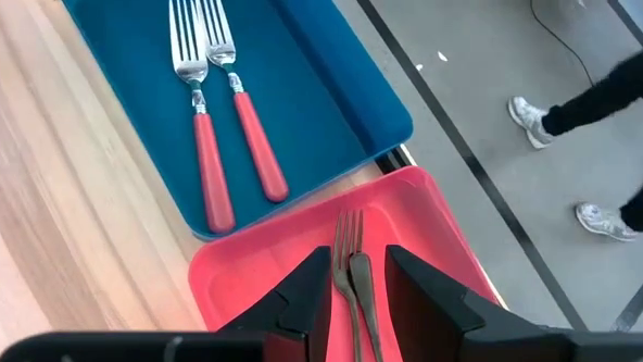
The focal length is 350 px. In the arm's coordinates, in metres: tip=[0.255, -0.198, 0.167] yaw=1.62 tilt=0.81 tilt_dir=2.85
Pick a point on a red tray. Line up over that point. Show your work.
Red tray: pixel (445, 235)
Going straight down, the gripper lands at: (266, 308)
Gap right in the image ≈ 0.135 m
Gap up in the image ≈ 0.058 m
Image right, in the arm's axes = (cos(yaw), sin(yaw)) = (cos(1.62), sin(1.62)) = (-0.049, 0.999)
Image up, in the arm's axes = (-sin(yaw), cos(yaw)) = (-0.999, -0.049)
Move = gap right * image right + gap up * image up = 0.135 * (-0.049, 0.999) + 0.058 * (-0.999, -0.049) = (-0.065, 0.132) m
Goal = tip + move = (0.255, -0.198) + (-0.065, 0.132) = (0.190, -0.066) m
Length of the move = sqrt((-0.065)^2 + 0.132^2) = 0.147 m
Lined up to begin with (within 0.02 m)? 0.147 >= 0.02, so no
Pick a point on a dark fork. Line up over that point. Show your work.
Dark fork: pixel (353, 271)
Going straight down, the gripper lands at: (266, 308)
Gap right in the image ≈ 0.068 m
Gap up in the image ≈ 0.032 m
Image right, in the arm's axes = (cos(yaw), sin(yaw)) = (cos(1.62), sin(1.62)) = (-0.049, 0.999)
Image up, in the arm's axes = (-sin(yaw), cos(yaw)) = (-0.999, -0.049)
Move = gap right * image right + gap up * image up = 0.068 * (-0.049, 0.999) + 0.032 * (-0.999, -0.049) = (-0.035, 0.066) m
Goal = tip + move = (0.255, -0.198) + (-0.035, 0.066) = (0.220, -0.132) m
Length of the move = sqrt((-0.035)^2 + 0.066^2) = 0.075 m
Lined up to begin with (within 0.02 m)? 0.075 >= 0.02, so no
